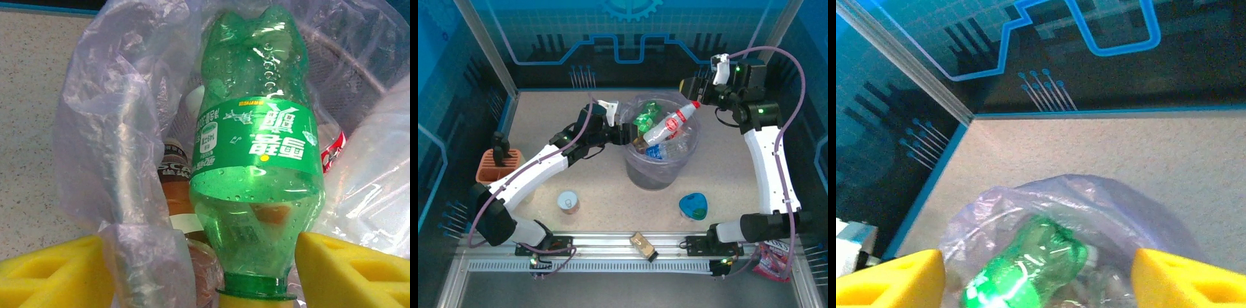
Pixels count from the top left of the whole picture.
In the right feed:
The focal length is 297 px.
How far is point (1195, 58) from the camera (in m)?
0.489
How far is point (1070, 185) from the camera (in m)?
0.233
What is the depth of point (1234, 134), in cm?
49.5
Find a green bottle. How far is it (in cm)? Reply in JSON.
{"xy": [1017, 280], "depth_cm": 23.6}
